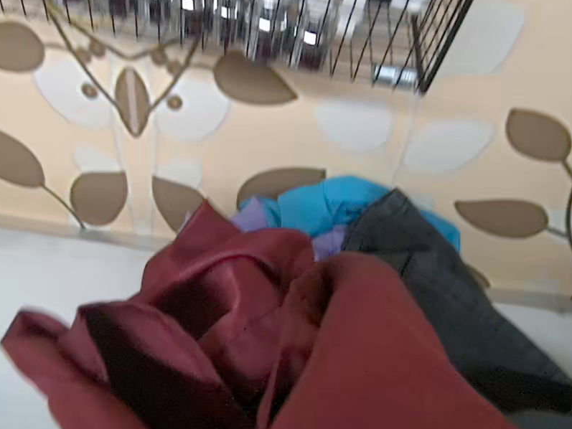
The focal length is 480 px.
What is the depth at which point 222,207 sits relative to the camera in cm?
57.4

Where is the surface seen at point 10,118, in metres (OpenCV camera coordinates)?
(-0.303, -0.099, 0.506)

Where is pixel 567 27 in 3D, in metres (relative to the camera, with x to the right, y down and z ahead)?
(0.229, -0.143, 0.434)

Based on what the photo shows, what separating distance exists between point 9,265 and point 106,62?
0.844 feet

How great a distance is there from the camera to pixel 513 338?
43.0 cm

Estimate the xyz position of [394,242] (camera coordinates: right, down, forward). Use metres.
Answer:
(0.103, 0.027, 0.483)

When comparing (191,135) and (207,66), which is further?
(191,135)

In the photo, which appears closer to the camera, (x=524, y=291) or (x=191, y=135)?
(x=191, y=135)

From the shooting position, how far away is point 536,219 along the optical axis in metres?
0.569

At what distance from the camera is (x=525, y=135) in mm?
501

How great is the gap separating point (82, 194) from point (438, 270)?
0.408m

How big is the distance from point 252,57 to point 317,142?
237 mm

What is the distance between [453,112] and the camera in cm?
48.8

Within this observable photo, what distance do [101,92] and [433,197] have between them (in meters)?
0.371

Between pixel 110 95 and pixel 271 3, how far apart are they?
0.917ft

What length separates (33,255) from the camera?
1.819 ft

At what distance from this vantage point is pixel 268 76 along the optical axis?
1.543 ft

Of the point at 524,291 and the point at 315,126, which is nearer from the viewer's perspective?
the point at 315,126

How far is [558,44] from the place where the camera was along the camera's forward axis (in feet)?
1.456

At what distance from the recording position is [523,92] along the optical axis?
0.473 meters

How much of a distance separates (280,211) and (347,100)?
0.427 ft
